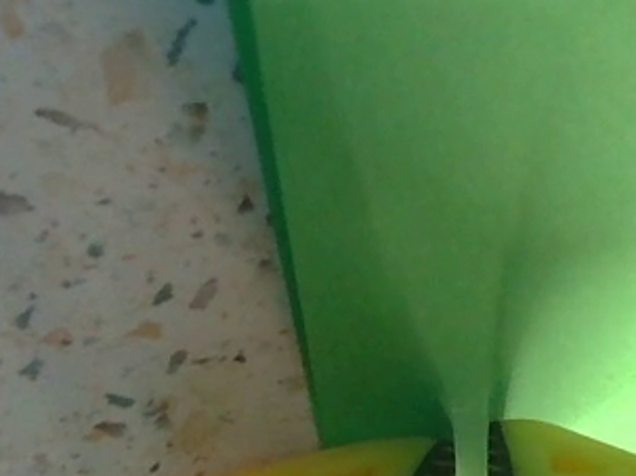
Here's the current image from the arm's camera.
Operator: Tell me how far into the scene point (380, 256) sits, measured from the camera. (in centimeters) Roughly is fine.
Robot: 7 centimeters from the camera.
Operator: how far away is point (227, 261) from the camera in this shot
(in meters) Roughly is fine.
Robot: The camera is 0.07 meters from point (227, 261).
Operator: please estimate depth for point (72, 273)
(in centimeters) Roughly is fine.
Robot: That's 7 centimeters.
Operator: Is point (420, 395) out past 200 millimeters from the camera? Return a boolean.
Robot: False
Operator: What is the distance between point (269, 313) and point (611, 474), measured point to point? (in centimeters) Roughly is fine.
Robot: I get 3 centimeters.
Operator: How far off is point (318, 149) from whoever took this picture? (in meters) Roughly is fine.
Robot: It's about 0.07 meters away.
